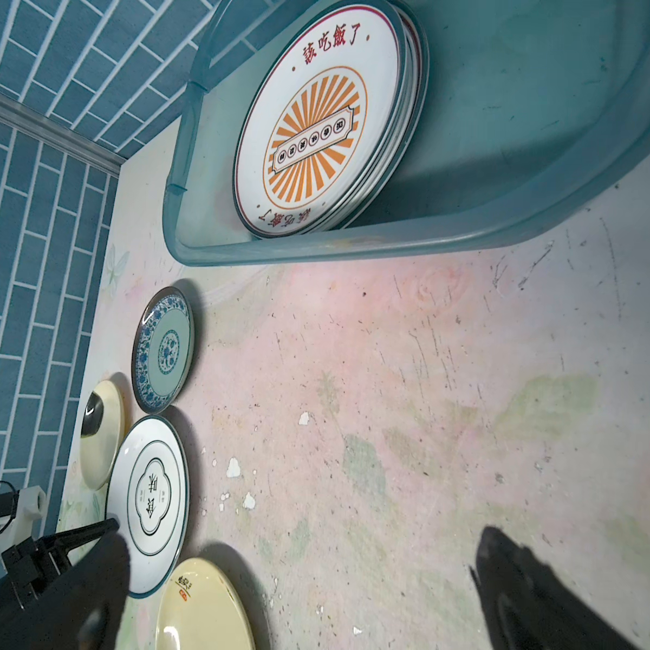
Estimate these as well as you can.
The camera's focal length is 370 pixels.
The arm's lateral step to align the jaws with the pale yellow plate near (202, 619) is 8.5 centimeters to the left.
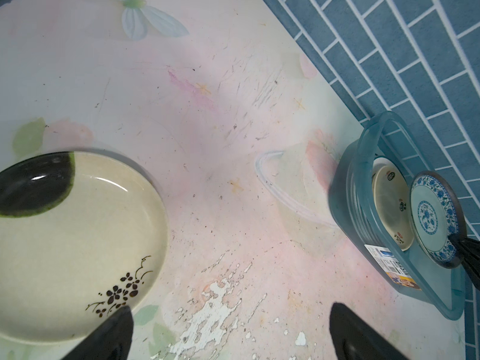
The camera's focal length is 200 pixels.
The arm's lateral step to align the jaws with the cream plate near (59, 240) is 15.4 centimeters to the left.
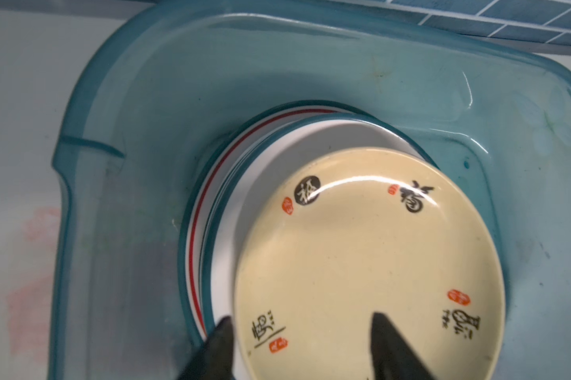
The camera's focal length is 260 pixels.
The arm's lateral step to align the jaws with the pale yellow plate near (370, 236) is 4.2 centimeters to the right.
